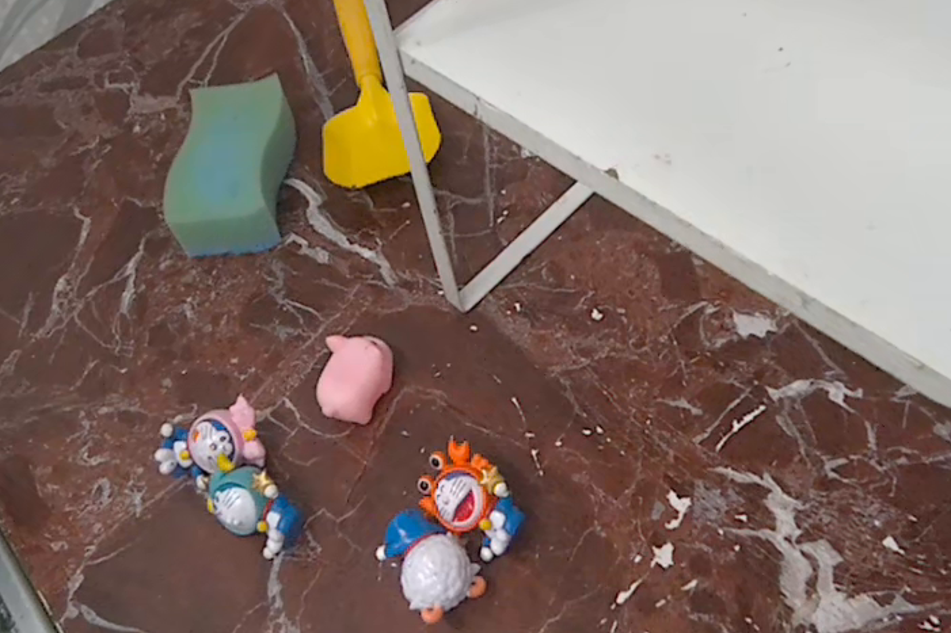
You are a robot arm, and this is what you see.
Starting from the middle of the photo, should the arm slide left or right to avoid the green sponge? -> Right.
Suppose the image is mirrored so that its top and bottom trade places. Is the green sponge then on the left or right side? -> Left.
